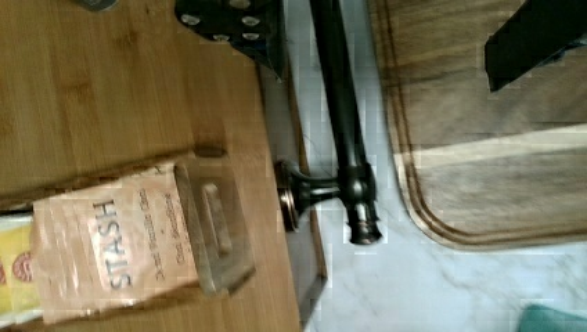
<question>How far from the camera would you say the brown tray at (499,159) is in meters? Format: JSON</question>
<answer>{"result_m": 0.347}</answer>
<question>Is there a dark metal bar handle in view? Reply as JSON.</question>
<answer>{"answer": "yes"}</answer>
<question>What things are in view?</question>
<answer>A Stash packet in a clear holder, a yellow packet, a dark bar handle, wooden surfaces, a grooved wooden board, a marbled surface, a teal item and black gripper parts.</answer>
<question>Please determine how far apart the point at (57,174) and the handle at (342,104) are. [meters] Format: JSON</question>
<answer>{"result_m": 0.204}</answer>
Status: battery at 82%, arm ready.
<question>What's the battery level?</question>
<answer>82%</answer>
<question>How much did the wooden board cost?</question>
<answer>Can't tell from the photo.</answer>
